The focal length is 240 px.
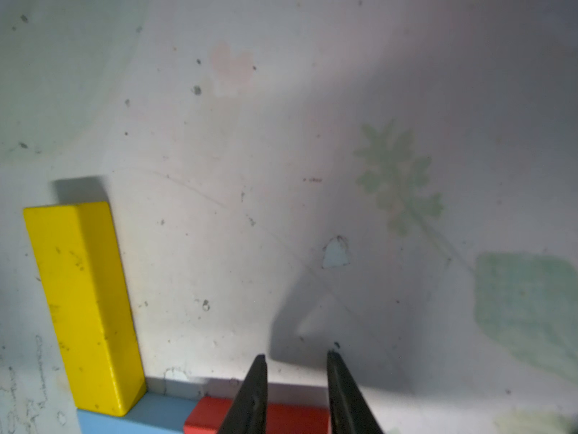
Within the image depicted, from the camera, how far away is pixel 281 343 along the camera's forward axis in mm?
98

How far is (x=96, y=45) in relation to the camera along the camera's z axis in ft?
0.312

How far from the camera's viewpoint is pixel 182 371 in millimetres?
111

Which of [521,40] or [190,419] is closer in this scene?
[521,40]

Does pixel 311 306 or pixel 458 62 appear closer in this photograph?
pixel 458 62

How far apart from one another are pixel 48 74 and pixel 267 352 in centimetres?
14.1

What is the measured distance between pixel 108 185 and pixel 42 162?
38 millimetres

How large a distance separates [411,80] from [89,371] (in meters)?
0.164

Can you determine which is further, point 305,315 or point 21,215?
point 21,215

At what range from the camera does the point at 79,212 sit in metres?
0.093

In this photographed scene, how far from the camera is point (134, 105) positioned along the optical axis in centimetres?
9.5

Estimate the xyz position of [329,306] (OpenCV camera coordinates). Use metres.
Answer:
(0.015, 0.031, 0.091)

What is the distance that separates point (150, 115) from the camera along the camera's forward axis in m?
0.094

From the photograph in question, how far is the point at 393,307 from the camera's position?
8.5 cm

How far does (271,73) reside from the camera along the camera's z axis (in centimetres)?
8.2

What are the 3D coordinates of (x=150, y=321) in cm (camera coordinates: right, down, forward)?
(-6.3, 4.5, 11.0)

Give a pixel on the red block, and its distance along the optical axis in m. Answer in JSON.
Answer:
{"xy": [290, 417], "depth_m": 0.097}

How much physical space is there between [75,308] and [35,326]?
65mm
